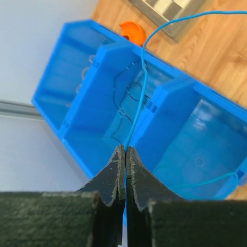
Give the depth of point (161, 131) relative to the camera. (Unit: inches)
14.4 inches
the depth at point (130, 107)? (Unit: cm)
48.9 centimetres
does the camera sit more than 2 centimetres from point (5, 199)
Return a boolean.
true
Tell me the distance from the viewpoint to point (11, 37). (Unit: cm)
51.7 centimetres
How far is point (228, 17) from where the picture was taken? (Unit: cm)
37.7 centimetres
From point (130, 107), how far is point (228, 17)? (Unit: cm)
24.8 centimetres
